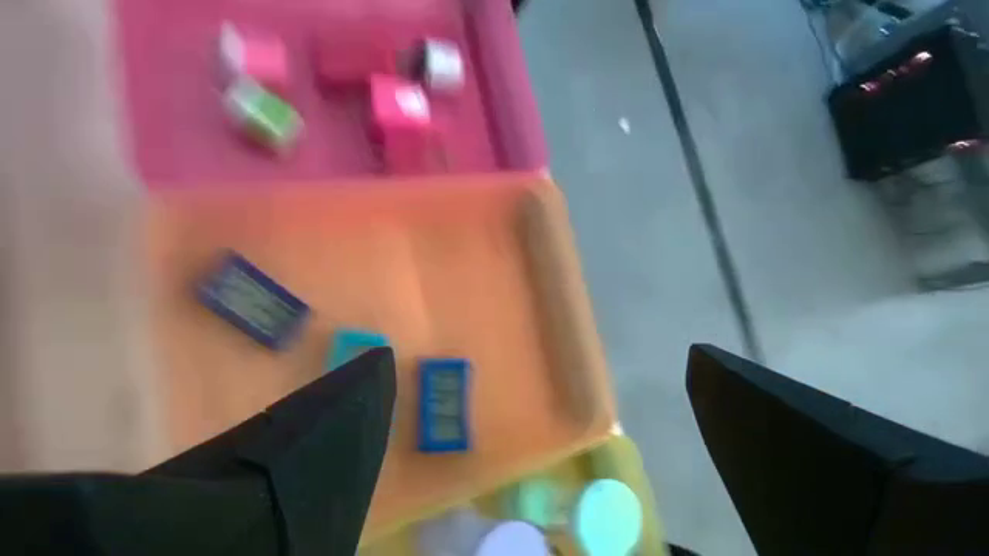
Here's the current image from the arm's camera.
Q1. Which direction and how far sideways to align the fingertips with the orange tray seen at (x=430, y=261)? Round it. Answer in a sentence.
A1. My estimate is 7 centimeters to the left.

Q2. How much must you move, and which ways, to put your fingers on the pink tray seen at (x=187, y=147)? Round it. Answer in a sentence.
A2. It's 21 centimeters to the left, 2 centimeters up and 23 centimeters forward.

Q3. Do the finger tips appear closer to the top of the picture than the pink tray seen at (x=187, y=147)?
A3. No.

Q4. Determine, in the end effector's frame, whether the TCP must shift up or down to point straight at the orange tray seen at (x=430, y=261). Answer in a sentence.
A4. In the gripper frame, pointing straight at the orange tray seen at (x=430, y=261) requires the gripper to move down.

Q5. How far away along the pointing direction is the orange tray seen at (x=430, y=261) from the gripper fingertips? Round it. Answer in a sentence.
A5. I'd say 26 centimeters.

